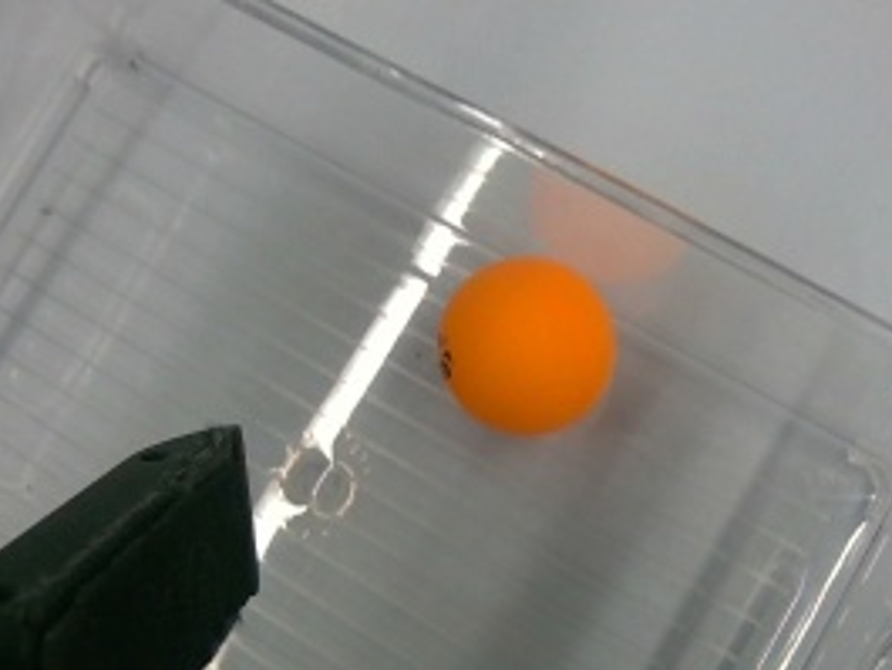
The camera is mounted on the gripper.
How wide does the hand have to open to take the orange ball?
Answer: 4.0 cm.
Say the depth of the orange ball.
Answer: 15.4 cm.
